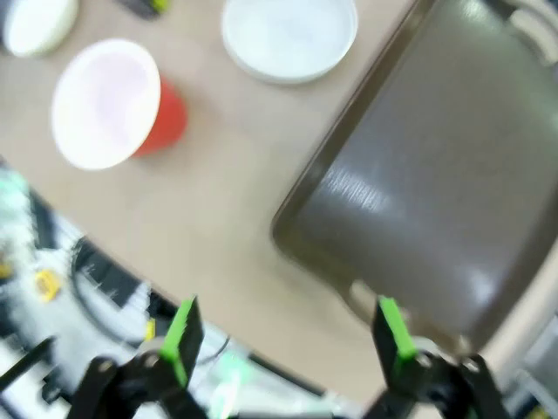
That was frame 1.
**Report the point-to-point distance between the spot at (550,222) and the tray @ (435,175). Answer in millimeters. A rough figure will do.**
From the spot at (550,222) to the tray @ (435,175) it is 179 mm.

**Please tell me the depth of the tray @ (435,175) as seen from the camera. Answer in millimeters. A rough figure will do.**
The scene depth at the tray @ (435,175) is 290 mm.

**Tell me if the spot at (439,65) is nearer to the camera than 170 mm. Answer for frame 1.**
No.

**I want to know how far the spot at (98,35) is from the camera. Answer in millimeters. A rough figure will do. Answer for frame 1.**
Looking through the camera, the spot at (98,35) is about 289 mm away.

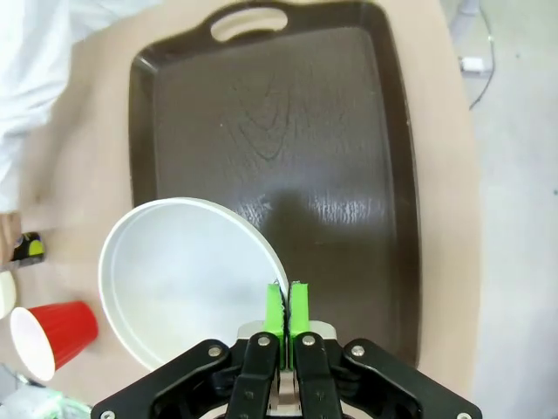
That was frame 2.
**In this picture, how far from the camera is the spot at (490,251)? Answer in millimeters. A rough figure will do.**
The image puts the spot at (490,251) at a depth of 1056 mm.

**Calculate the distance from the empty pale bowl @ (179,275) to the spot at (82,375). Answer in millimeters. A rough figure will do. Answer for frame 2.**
The real-world distance between the empty pale bowl @ (179,275) and the spot at (82,375) is approximately 414 mm.

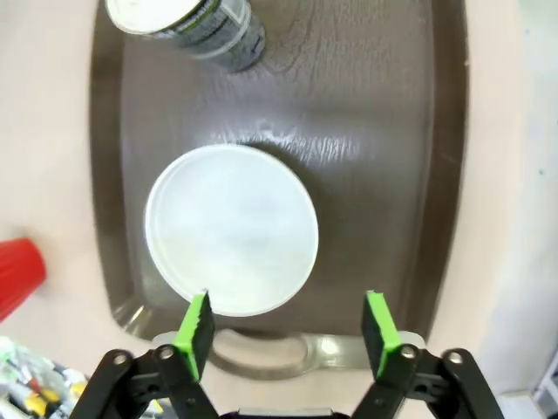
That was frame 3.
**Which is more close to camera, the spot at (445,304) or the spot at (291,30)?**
Of the spot at (445,304) and the spot at (291,30), the shallower in depth is the spot at (291,30).

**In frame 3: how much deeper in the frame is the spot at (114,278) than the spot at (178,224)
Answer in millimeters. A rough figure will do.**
The camera's distance to the spot at (114,278) is greater than its distance to the spot at (178,224) by 43 mm.

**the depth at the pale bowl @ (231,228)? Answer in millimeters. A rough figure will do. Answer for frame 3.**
The pale bowl @ (231,228) sits 237 mm from the camera.

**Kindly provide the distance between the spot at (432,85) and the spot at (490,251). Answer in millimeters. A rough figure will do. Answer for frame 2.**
The distance from the spot at (432,85) to the spot at (490,251) is 1063 mm.

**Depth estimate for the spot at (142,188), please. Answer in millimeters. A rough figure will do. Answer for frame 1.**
Along the camera's viewing axis, the spot at (142,188) is 317 mm out.

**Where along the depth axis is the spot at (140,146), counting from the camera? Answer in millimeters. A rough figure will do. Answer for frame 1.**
The z-distance from the camera to the spot at (140,146) is 218 mm.

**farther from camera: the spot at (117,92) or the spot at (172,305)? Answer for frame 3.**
Comparing the spot at (117,92) with the spot at (172,305), the object at greater depth is the spot at (172,305).

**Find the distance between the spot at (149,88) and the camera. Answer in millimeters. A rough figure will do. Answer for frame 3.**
Looking through the camera, the spot at (149,88) is about 227 mm away.

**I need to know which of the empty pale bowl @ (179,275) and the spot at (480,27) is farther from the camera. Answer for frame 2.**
From the camera's viewpoint, the farther of the empty pale bowl @ (179,275) and the spot at (480,27) is the spot at (480,27).

